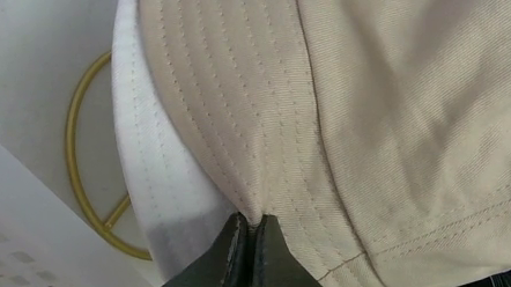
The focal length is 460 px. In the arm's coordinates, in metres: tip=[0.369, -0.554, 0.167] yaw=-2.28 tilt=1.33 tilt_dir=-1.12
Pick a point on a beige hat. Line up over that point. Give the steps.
Beige hat: at (407, 89)
Going straight down, the gripper lands at: (257, 221)
Offset right in the image ~ 0.005 m
Offset up in the image ~ 0.037 m
Image right, in the arm's axes = (cos(yaw), sin(yaw)) = (cos(-2.28), sin(-2.28)) = (-0.651, -0.759)
Image up, in the arm's axes = (-sin(yaw), cos(yaw)) = (0.759, -0.651)
Move = offset right * image right + offset up * image up = 0.005 * (-0.651, -0.759) + 0.037 * (0.759, -0.651) = (0.025, -0.028) m
Goal = tip + move = (0.369, -0.554) + (0.025, -0.028) = (0.394, -0.582) m
Distance to move = sqrt(0.025**2 + (-0.028)**2) = 0.038 m
Lined up to begin with (within 0.02 m)? 0.038 >= 0.02, so no
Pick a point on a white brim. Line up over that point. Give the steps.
White brim: at (180, 211)
Going straight down, the gripper lands at: (257, 221)
Offset right in the image ~ -0.020 m
Offset up in the image ~ 0.002 m
Image right, in the arm's axes = (cos(yaw), sin(yaw)) = (cos(-2.28), sin(-2.28)) = (-0.651, -0.759)
Image up, in the arm's axes = (-sin(yaw), cos(yaw)) = (0.759, -0.651)
Move = offset right * image right + offset up * image up = -0.020 * (-0.651, -0.759) + 0.002 * (0.759, -0.651) = (0.015, 0.014) m
Goal = tip + move = (0.369, -0.554) + (0.015, 0.014) = (0.384, -0.540) m
Distance to move = sqrt(0.015**2 + 0.014**2) = 0.021 m
Lined up to begin with (within 0.02 m)? 0.021 >= 0.02, so no
